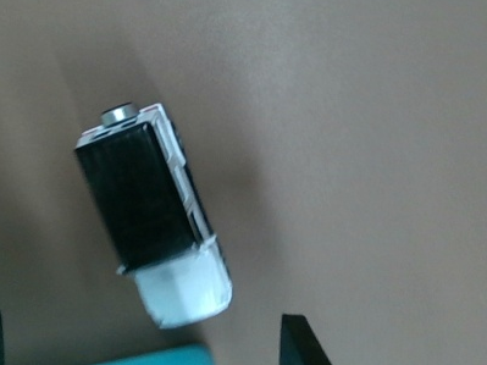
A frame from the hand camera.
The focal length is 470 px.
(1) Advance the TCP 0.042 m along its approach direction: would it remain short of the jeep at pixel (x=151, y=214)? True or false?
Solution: true
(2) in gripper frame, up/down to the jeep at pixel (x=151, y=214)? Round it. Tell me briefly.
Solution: That's 0.02 m up, gripper frame.
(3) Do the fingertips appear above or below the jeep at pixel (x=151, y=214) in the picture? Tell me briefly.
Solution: The fingertips appear below the jeep at pixel (x=151, y=214) in the picture.
